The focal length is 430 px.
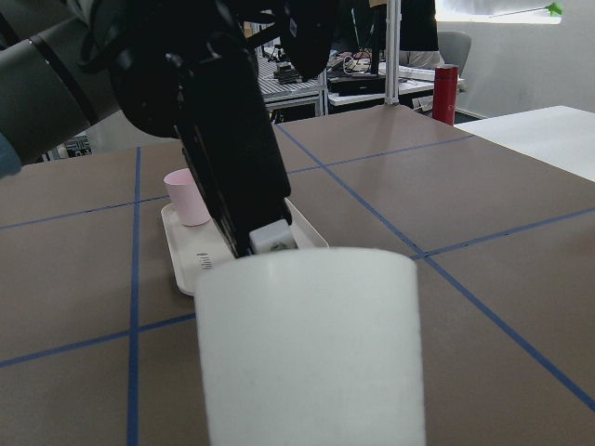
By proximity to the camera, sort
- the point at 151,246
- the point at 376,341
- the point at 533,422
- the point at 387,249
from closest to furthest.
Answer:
1. the point at 376,341
2. the point at 533,422
3. the point at 387,249
4. the point at 151,246

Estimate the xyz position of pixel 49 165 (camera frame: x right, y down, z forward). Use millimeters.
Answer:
(-654, -147, 1128)

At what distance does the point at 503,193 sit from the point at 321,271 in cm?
72.1

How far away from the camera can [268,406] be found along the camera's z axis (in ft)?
0.450

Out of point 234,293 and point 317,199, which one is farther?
point 317,199

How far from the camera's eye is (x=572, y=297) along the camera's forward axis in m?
0.508

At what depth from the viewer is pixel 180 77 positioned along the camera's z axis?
0.206 meters

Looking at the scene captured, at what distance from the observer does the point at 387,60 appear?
131.7 cm

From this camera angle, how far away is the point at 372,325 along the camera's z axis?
142mm

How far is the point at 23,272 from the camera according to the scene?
2.178 feet

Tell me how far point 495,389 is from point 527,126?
48.21 inches

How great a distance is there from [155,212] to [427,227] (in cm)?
49.5

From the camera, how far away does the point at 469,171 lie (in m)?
0.860

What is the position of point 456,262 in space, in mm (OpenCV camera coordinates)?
(217, 56, 591)

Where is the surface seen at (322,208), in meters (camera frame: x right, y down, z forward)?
(0.042, -0.023, 0.774)

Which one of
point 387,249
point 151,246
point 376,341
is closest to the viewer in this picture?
point 376,341

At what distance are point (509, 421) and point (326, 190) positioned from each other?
0.539 meters

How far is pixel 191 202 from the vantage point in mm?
720

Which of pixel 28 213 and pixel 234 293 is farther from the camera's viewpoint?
pixel 28 213

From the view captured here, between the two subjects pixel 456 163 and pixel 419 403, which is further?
pixel 456 163

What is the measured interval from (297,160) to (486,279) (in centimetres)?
55.9

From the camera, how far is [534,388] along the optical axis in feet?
1.317

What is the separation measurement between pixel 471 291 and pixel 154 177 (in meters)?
0.726
